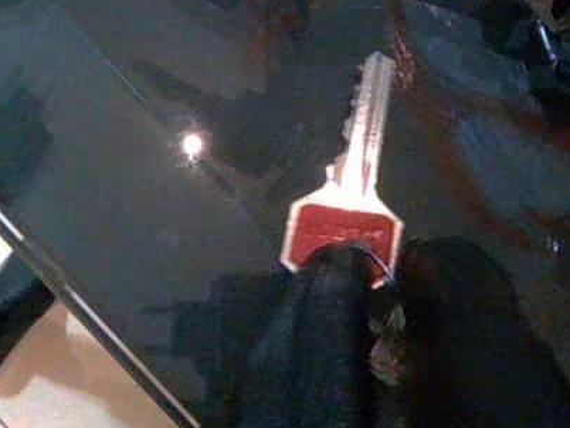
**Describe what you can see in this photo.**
A key is held upright by dark gripper fingers over a dark, glossy surface. A bright spot of light reflects off the surface, and its straight edge runs across the lower left, with something pale beyond it. There are blurry reddish-brown patches toward the upper right.

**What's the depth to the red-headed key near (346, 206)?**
10.6 cm

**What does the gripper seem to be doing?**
It seems to be picking up or holding a key.

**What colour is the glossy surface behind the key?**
Dark grey, nearly black

